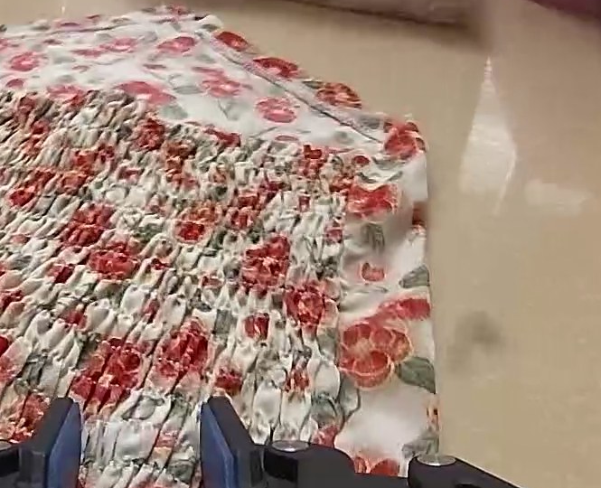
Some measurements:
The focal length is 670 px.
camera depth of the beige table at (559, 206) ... 29.7cm
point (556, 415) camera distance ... 19.8cm
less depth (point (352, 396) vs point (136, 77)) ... point (352, 396)
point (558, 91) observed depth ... 41.2cm
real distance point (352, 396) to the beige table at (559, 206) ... 16.4cm
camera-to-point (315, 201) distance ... 25.6cm
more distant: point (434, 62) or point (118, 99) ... point (434, 62)
